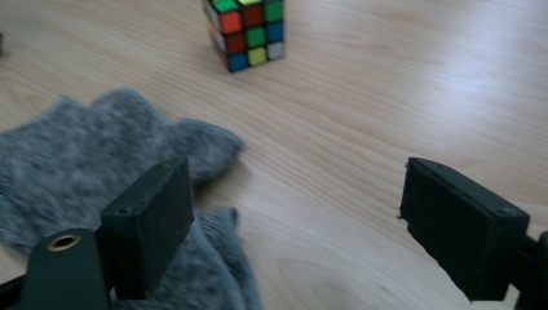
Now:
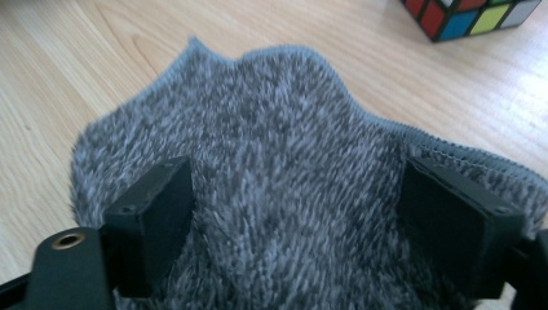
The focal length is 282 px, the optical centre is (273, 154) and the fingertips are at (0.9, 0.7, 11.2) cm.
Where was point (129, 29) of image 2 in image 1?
[25, 91]
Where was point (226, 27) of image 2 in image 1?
[98, 81]
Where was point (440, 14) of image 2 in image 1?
[225, 56]
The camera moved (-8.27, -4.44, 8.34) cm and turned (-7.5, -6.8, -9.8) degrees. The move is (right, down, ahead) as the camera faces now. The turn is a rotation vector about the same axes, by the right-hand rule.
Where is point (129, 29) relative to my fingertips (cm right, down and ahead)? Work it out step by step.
In image 1: (25, 91)
Lens distortion: small
With the camera's turn undone = (25, 91) rotated by (7.5, 6.8, 9.8) degrees = (86, 21)
Disparity in x = 86 - 129 = -43 px
Pixels from centre = 86 - 273 = -187 px
Depth = (focal length * move right - pixels from centre * move ahead) / disparity = (282 * (-8.27) - (-187) * 8.34) / (-43) = (-2332.14 - (-1559.58)) / (-43) = -772.56 / (-43) = 18.0 cm
Right of the camera ~ -9.3 cm
Down from the camera ~ -8.1 cm
Offset = (right, down, depth) - fingertips = (-9.3, -8.1, 18.0) - (0.9, 0.7, 11.2) = (-10.2, -8.8, 6.8) cm
Is that point where the fingertips would close? no
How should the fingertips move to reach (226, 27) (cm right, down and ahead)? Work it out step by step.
In image 1: (98, 81)
Lens distortion: small
With the camera's turn undone = (98, 81) rotated by (7.5, 6.8, 9.8) degrees = (152, 20)
Disparity in x = 152 - 226 = -74 px
Pixels from centre = 152 - 273 = -121 px
Depth = (focal length * move right - pixels from centre * move ahead) / disparity = (282 * (-8.27) - (-121) * 8.34) / (-74) = (-2332.14 - (-1009.14)) / (-74) = -1323 / (-74) = 17.9 cm
Right of the camera = (x - centre x) * depth / focal length = (226 - 273) * 17.9 / 282 = -3.0 cm
Down from the camera = (y - centre y) * depth / focal length = (27 - 154) * 17.9 / 282 = -8.1 cm
Offset = (right, down, depth) - fingertips = (-3.0, -8.1, 17.9) - (0.9, 0.7, 11.2) = (-3.9, -8.8, 6.7) cm
Is that point where the fingertips would close? no
